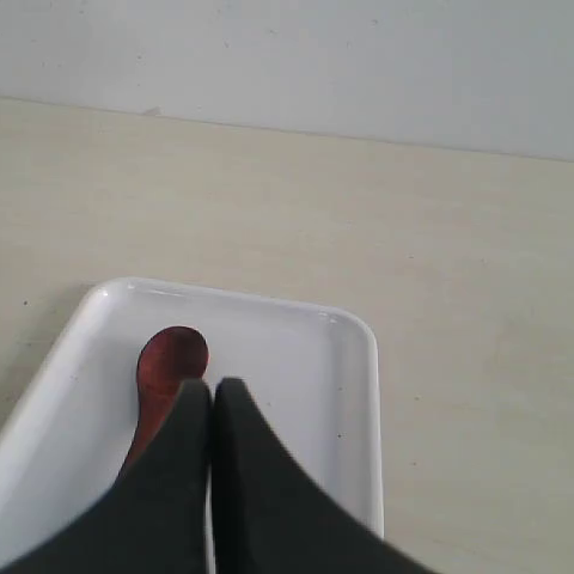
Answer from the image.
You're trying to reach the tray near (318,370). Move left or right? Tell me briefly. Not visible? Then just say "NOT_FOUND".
Should be right.

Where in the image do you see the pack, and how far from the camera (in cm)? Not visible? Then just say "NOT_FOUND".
NOT_FOUND

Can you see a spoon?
Yes

